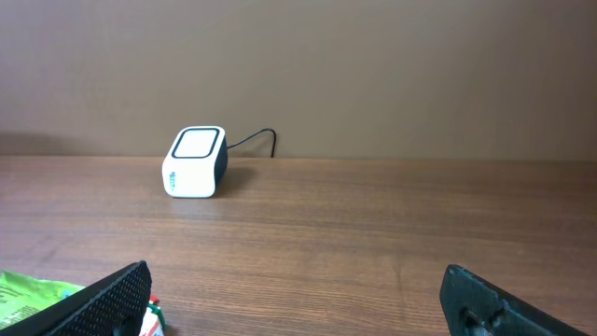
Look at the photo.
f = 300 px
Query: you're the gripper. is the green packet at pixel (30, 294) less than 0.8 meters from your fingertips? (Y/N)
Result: Y
